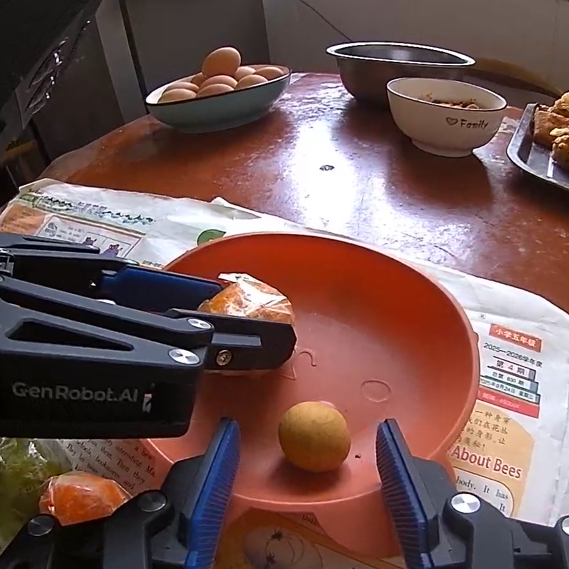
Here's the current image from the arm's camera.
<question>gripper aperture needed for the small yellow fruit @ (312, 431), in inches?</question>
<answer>1 inch</answer>
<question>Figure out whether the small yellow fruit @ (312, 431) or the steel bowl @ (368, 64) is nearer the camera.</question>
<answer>the small yellow fruit</answer>
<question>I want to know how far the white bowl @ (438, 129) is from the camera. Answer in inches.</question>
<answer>11 inches</answer>
